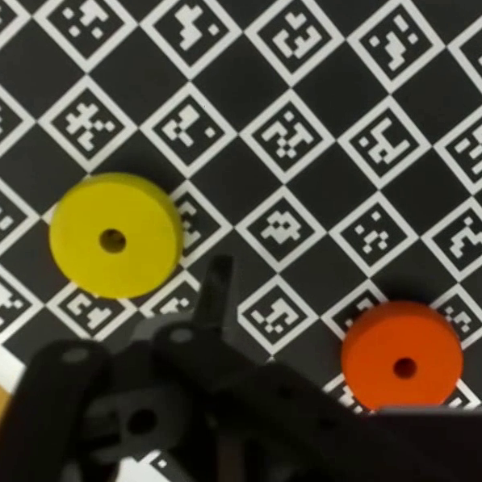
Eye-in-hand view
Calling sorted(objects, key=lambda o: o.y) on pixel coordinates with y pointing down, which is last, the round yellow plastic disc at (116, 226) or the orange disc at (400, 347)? the orange disc
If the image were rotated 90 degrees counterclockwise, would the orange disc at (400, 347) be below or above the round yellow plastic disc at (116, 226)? above
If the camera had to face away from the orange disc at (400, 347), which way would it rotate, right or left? left
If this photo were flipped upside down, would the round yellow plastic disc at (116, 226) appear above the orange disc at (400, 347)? no
